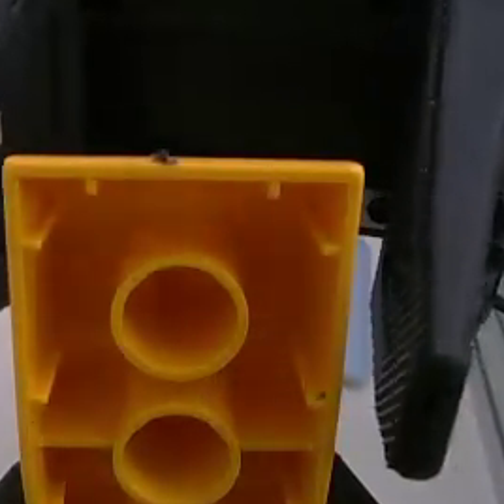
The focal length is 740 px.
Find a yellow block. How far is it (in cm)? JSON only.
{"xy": [181, 236], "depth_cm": 7.4}
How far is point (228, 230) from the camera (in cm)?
7.3
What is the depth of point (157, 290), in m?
0.078
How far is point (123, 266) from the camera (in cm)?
7.4
